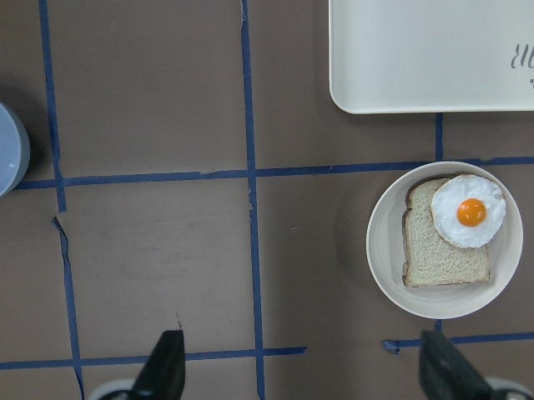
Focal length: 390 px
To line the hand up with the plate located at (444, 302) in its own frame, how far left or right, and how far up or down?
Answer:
right 0.212m, down 0.111m
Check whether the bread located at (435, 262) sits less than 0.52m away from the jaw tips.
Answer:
yes
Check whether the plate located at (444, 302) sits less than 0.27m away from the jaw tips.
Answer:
no
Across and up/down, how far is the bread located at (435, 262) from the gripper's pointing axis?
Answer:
right 0.194m, down 0.057m
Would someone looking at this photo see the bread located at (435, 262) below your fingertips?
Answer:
no
